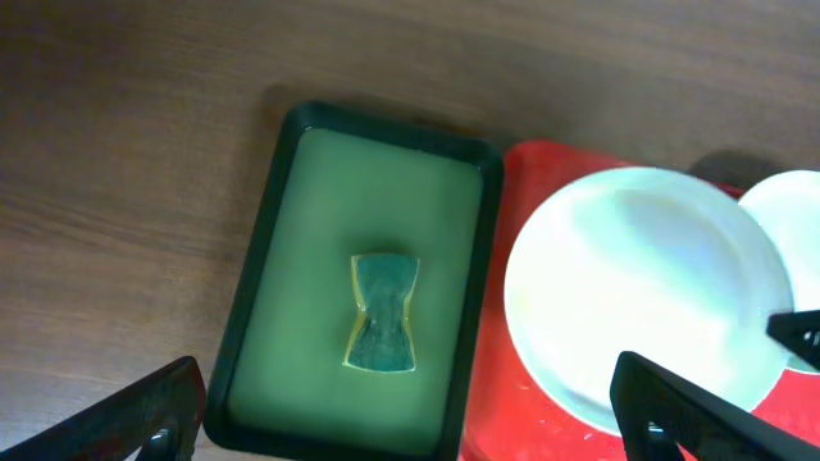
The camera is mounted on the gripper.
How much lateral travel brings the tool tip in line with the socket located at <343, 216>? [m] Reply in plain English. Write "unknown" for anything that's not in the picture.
unknown
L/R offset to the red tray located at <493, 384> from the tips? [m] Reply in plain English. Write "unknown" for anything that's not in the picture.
The horizontal offset in the image from the tool tip to the red tray located at <493, 384> is 0.070 meters to the right.
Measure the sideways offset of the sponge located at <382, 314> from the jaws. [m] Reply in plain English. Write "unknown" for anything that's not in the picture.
With respect to the gripper tips, the lateral displacement of the sponge located at <382, 314> is 0.023 meters to the left.
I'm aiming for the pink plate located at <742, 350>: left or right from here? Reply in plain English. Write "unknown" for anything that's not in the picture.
unknown
